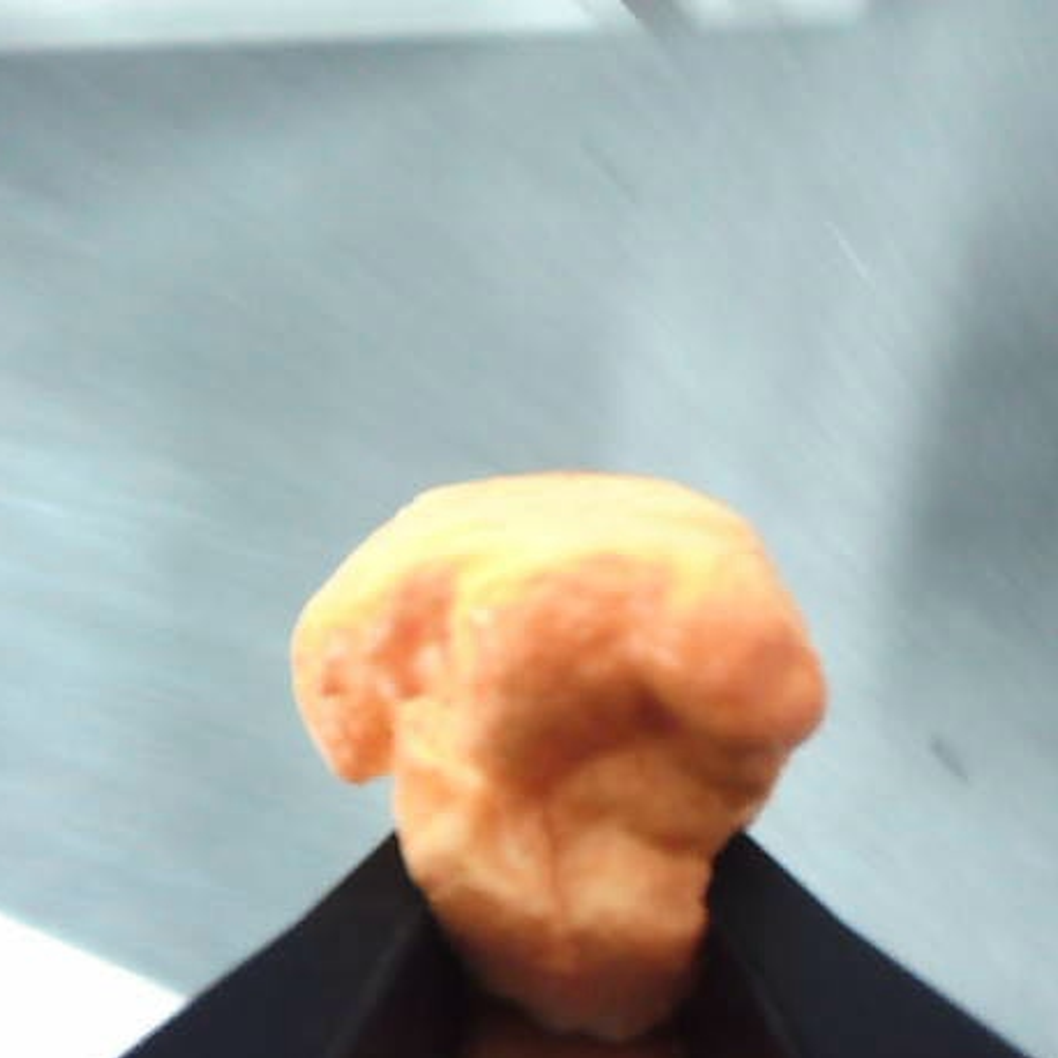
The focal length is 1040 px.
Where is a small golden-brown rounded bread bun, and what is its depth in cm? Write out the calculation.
Position in the image: (567, 728)
Endpoints: (404, 855), (784, 589)
Size in pixels = sqrt((784 - 404)^2 + (855 - 589)^2) = 464 px
Real size: about 3.8 cm
Distance from the camera = focal length * real size / size in pixels = 1040 * 3.8 / 464 = 8.5 cm
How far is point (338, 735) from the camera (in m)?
0.09
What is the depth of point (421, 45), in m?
0.29
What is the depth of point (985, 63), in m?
0.24
